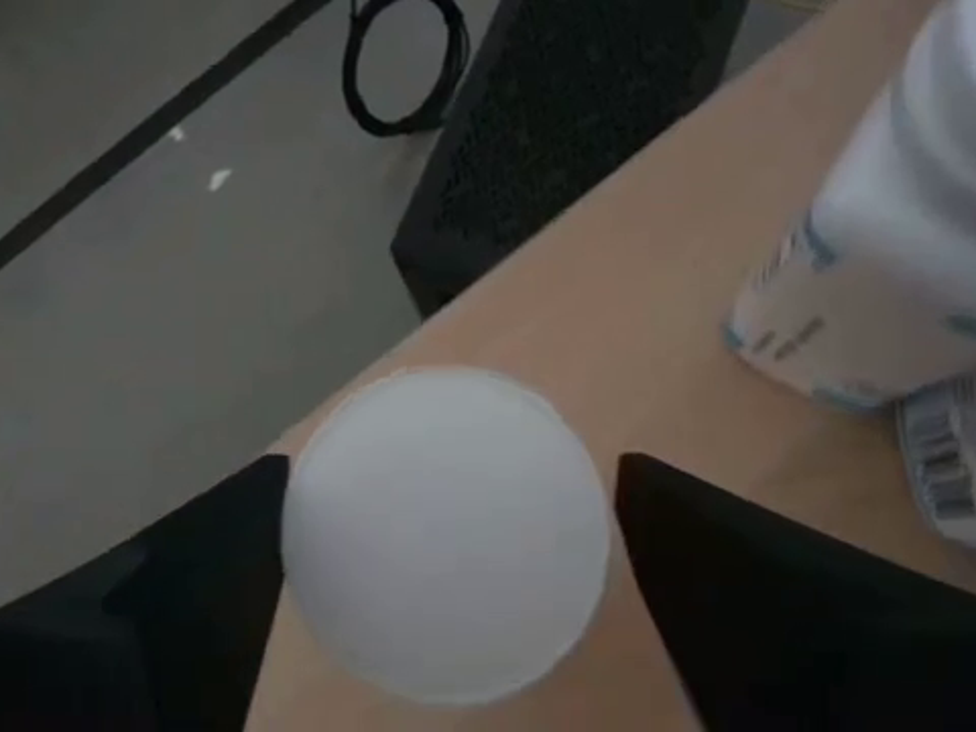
To point right at the bottle located at (889, 303), I need to shift 6.5 centimetres right and 3.1 centimetres up.
In camera coordinates, the white cap located at (446, 525) has a depth of 8.5 centimetres.
I need to move sideways to line up with the white cap located at (446, 525), and the move is 0.4 centimetres left.
